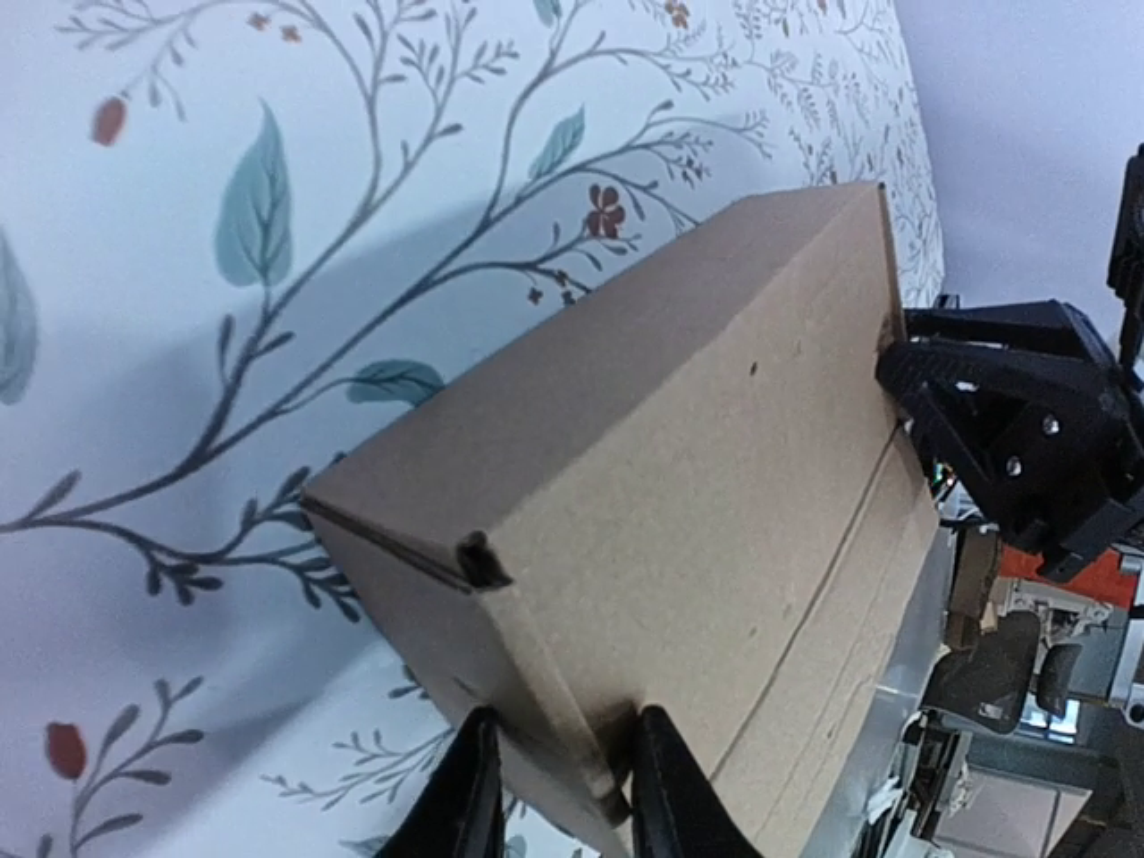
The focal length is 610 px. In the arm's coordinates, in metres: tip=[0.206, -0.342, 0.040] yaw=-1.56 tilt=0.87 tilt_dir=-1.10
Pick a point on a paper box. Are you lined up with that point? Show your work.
Paper box: pixel (680, 465)
Where the gripper would land if lowered vertically: (568, 735)
Gap right in the picture ~ 0.014 m
Gap up in the picture ~ 0.046 m
Picture right, in the arm's axes = (cos(yaw), sin(yaw)) = (cos(-1.56), sin(-1.56)) = (0.011, -1.000)
Picture up, in the arm's axes = (-sin(yaw), cos(yaw)) = (1.000, 0.011)
Move = gap right * picture right + gap up * picture up = 0.014 * (0.011, -1.000) + 0.046 * (1.000, 0.011) = (0.046, -0.013) m
New position = tip + move = (0.206, -0.342) + (0.046, -0.013) = (0.252, -0.355) m
Distance to move = sqrt(0.046**2 + (-0.013)**2) = 0.048 m
Lined up (within 0.02 m)? 0.048 >= 0.02, so no
